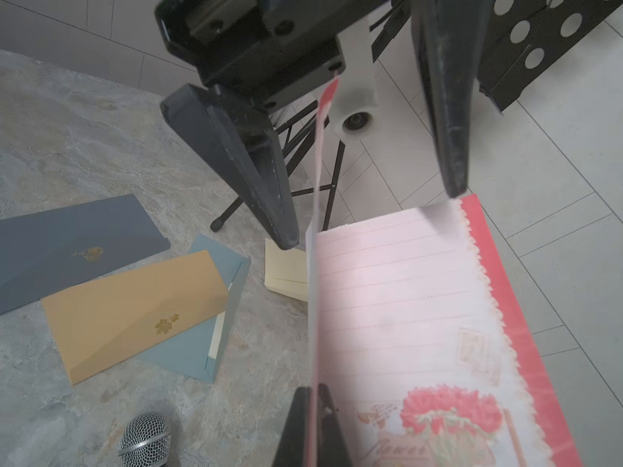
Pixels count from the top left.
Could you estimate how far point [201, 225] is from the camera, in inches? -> Estimated at 19.8 in.
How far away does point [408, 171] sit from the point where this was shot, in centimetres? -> Around 61.7 cm.
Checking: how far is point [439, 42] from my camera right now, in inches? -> About 3.1 in from the camera.
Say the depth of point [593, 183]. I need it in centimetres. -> Approximately 41.4 cm.
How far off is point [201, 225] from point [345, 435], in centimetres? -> About 47.8 cm apart.
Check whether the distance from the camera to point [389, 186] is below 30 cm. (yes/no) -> No
